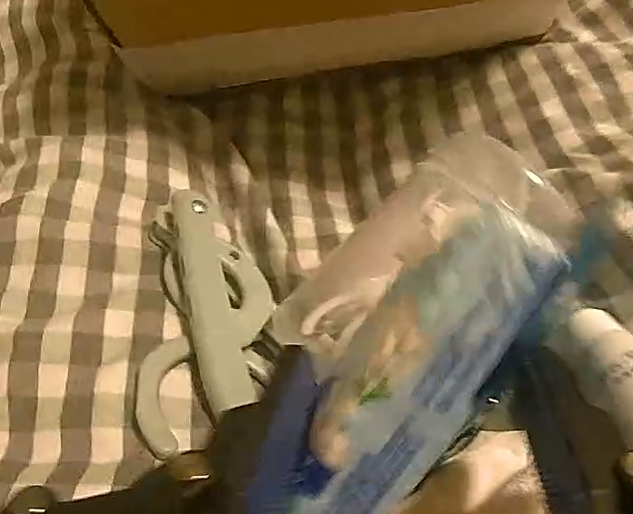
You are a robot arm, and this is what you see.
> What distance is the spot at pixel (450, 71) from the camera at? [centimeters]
Depth: 25.3 cm.
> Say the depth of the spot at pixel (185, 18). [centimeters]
Its depth is about 19.8 cm.
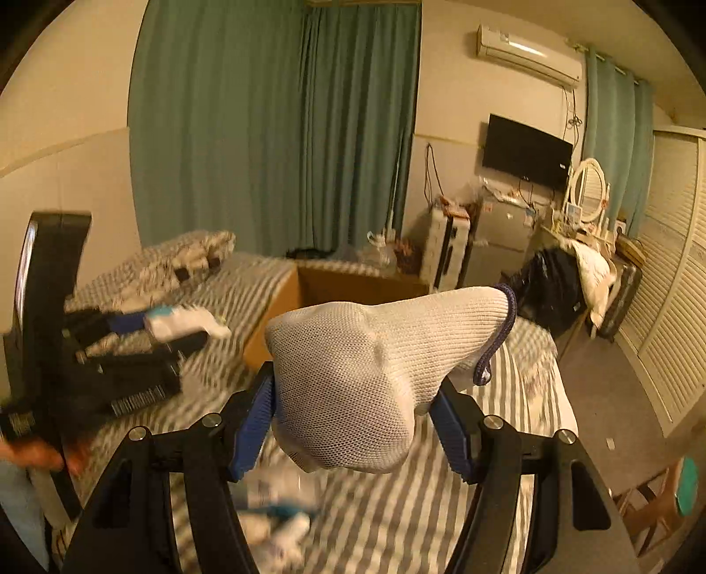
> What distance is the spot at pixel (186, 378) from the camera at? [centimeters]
Depth: 37.8 cm.
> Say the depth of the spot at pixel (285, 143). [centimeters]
Its depth is about 176.4 cm.
